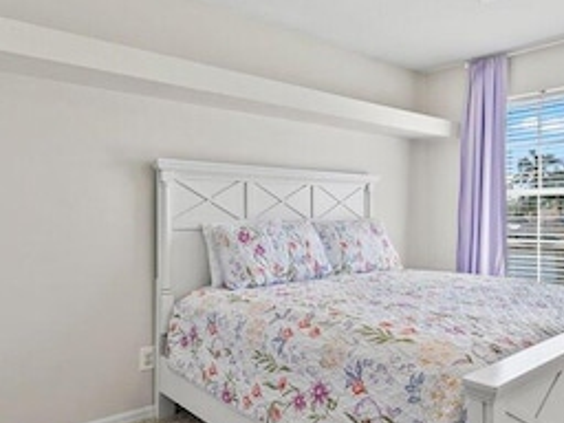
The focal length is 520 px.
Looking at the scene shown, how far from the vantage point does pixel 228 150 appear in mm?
3461

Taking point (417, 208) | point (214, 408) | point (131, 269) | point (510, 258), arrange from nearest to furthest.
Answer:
point (214, 408) < point (131, 269) < point (510, 258) < point (417, 208)

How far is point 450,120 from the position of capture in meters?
4.18

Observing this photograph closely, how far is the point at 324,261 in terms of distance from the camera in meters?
3.31

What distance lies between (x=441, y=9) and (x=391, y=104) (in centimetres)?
124

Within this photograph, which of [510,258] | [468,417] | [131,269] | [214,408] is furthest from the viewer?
[510,258]

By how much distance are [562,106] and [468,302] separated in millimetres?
2010

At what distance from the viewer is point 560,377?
1.54 meters

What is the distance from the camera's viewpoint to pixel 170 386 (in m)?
3.03

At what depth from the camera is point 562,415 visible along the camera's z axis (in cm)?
156

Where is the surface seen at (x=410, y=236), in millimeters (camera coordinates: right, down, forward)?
(1193, 227, 4473)

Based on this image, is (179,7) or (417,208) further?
(417,208)

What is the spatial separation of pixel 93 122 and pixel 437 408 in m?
2.34

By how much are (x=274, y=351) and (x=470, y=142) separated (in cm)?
258

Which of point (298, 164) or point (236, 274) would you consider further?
point (298, 164)

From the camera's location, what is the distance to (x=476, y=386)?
4.13ft

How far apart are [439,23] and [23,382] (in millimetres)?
3068

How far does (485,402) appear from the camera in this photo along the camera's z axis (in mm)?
1253

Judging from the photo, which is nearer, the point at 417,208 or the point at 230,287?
the point at 230,287

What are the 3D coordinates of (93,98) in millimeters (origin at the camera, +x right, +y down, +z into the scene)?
(-894, -582, 3030)

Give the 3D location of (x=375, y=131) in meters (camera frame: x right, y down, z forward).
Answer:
(0.79, -0.63, 4.03)

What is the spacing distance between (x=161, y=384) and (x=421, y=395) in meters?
1.97

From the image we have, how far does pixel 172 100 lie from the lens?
322cm
